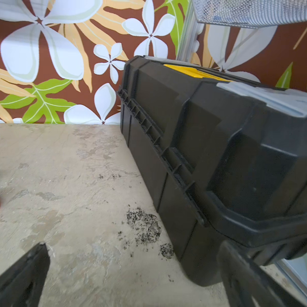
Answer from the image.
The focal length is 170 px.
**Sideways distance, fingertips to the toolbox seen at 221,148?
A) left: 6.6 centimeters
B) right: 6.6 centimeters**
B)

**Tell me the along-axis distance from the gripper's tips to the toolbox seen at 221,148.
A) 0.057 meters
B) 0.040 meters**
A)

